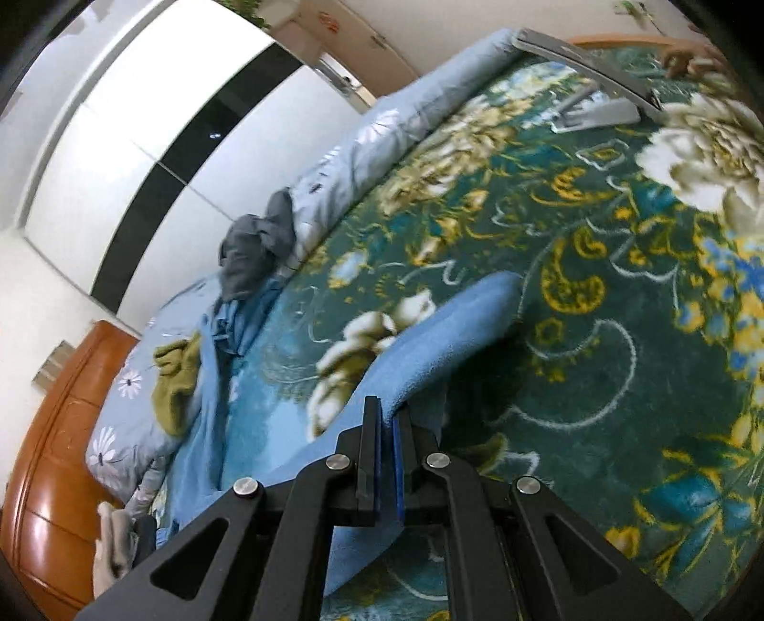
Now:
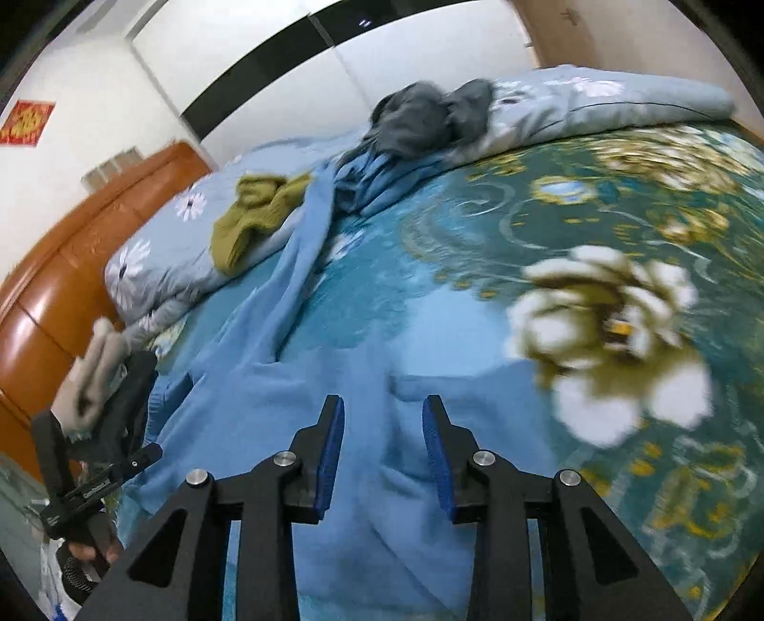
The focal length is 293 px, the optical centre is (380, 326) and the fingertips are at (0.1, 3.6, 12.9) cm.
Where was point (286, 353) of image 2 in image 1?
[223, 482]
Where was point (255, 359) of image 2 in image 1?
[204, 495]
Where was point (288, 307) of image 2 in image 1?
[210, 452]
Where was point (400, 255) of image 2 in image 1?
[262, 384]
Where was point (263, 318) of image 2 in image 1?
[199, 465]
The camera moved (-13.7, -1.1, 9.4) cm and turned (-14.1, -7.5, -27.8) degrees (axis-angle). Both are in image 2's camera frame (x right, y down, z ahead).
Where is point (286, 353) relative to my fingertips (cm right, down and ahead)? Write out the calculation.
Match in image 1: (223, 482)
Lens distortion: too large to triangulate
Depth: about 29.9 cm
Right of the camera: about -9.9 cm
Down from the camera: about 2.9 cm
Offset = (right, down, depth) - fingertips = (-9.9, 2.9, 29.9) - (0.1, 3.6, 12.9) = (-10.0, -0.7, 17.0) cm
Would the fingertips close on that exact spot? no
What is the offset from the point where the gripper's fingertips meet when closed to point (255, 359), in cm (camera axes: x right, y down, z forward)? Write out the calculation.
Match in image 1: (204, 495)
Lens distortion: too large to triangulate
Depth: about 27.8 cm
Right of the camera: about -12.7 cm
Down from the camera: about 3.4 cm
Offset = (right, down, depth) - fingertips = (-12.7, 3.4, 27.8) - (0.1, 3.6, 12.9) = (-12.8, -0.2, 14.9) cm
Would the fingertips close on that exact spot? no
